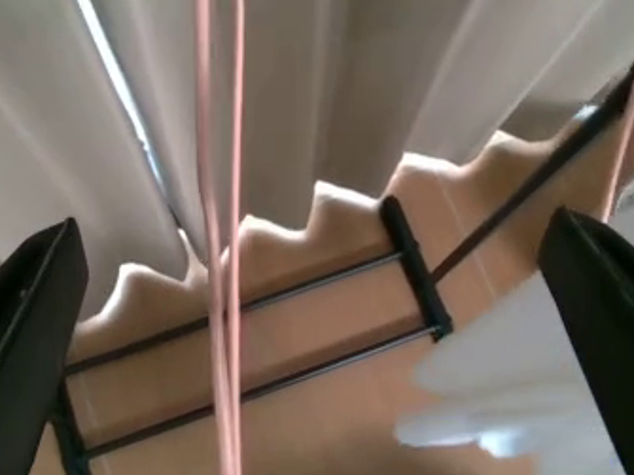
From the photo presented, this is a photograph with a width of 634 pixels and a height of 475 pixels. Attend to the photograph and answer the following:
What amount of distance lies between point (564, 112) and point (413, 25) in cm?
62.1

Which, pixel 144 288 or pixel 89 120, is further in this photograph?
pixel 144 288

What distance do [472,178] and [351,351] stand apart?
0.462m

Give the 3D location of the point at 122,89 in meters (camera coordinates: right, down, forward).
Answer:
(-0.188, -0.142, 0.588)

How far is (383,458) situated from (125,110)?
2.757 ft

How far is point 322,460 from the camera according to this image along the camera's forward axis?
1.160 metres

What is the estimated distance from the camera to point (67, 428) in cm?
111.2

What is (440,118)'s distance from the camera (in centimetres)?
117.8

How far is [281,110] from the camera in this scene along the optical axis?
0.791m

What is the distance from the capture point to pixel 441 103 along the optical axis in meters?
1.132

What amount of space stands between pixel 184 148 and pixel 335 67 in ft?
0.812

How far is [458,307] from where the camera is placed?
1272 millimetres

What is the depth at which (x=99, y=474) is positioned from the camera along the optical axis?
1.116 metres

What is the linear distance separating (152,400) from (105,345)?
0.474 feet

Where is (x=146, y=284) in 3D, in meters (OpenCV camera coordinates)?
(-0.347, 0.096, 1.235)

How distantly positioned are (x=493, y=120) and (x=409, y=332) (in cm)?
43.1

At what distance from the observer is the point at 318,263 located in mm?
1280

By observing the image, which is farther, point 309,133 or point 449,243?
point 449,243

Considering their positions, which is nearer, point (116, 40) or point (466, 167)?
point (116, 40)

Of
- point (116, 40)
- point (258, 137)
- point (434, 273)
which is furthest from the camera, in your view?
point (434, 273)

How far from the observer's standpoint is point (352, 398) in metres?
1.201

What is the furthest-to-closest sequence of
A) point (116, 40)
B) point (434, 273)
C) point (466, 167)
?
1. point (466, 167)
2. point (434, 273)
3. point (116, 40)

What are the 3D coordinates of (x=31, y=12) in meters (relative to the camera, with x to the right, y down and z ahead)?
(-0.226, -0.178, 0.480)
